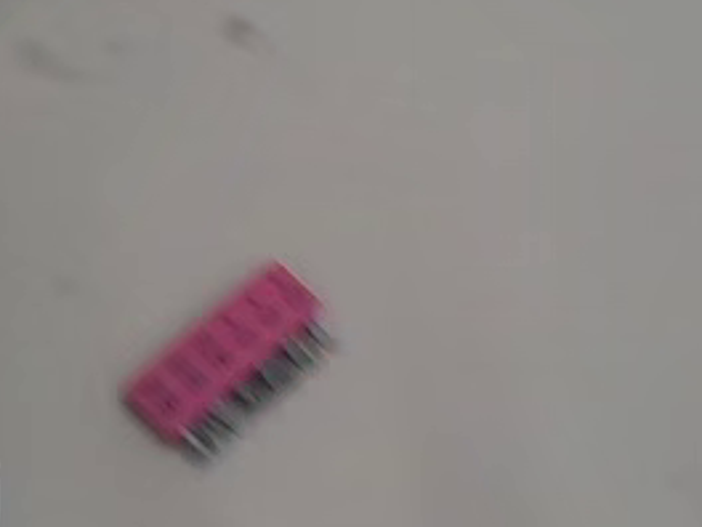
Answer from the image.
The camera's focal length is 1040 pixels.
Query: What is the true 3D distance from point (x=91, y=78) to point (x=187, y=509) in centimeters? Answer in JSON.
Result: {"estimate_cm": 10.3}
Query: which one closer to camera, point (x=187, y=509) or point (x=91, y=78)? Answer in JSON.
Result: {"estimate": "point (x=187, y=509)"}
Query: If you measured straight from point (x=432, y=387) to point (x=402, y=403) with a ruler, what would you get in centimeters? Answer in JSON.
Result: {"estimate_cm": 0.7}
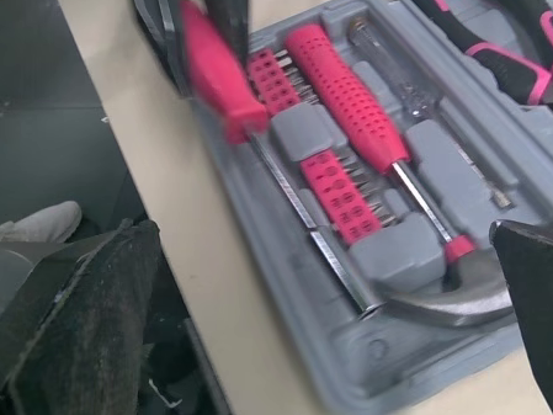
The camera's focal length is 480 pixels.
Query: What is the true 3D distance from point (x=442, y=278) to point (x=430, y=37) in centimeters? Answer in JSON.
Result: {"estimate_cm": 12.5}
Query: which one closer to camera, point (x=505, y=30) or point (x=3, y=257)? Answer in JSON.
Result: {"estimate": "point (x=505, y=30)"}
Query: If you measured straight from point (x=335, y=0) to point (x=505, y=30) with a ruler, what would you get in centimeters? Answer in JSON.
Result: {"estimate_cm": 9.0}
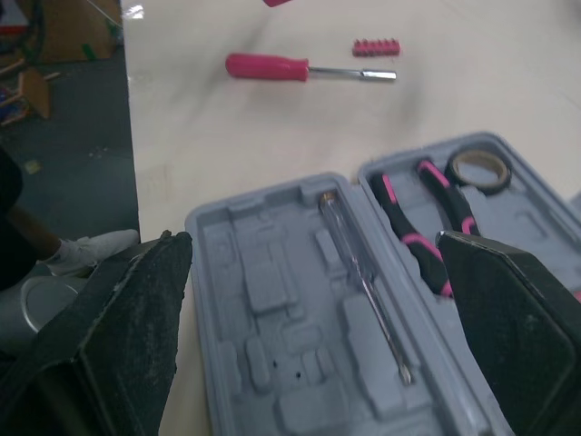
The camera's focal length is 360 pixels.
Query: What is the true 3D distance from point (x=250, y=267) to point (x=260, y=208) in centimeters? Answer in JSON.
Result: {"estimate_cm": 4.8}
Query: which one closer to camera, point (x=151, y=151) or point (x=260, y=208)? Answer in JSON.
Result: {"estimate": "point (x=260, y=208)"}
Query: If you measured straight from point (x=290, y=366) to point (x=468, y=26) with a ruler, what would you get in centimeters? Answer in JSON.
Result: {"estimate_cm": 39.8}
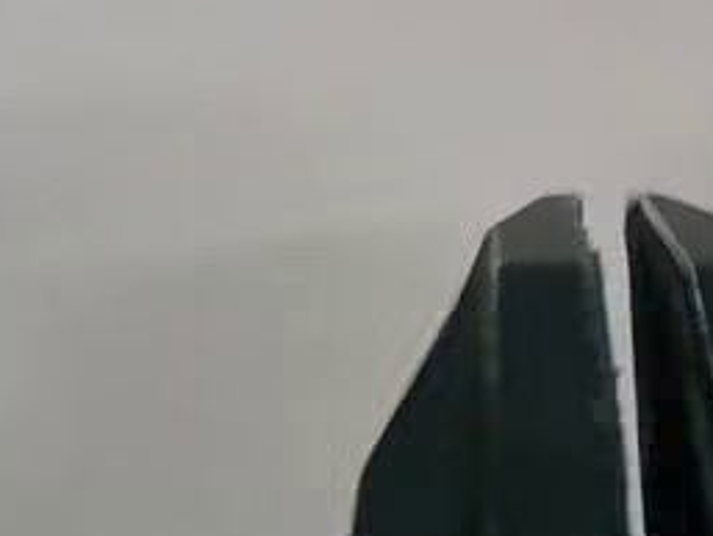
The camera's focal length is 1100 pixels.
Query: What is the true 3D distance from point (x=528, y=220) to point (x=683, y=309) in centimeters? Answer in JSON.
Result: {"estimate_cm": 1.6}
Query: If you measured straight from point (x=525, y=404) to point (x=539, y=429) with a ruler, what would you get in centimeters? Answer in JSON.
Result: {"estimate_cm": 0.2}
